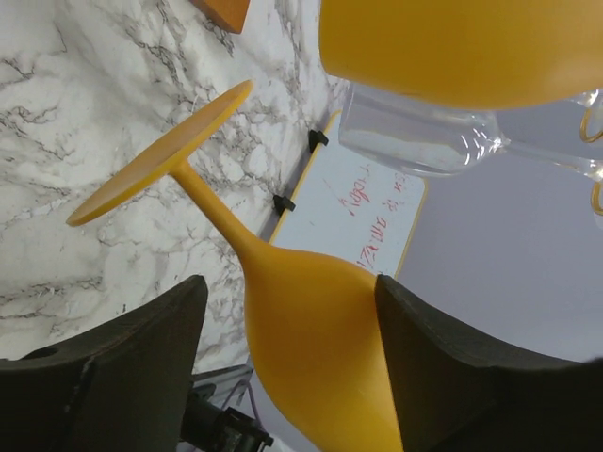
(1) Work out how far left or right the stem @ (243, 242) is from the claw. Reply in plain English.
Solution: About 1.6cm to the left, I think.
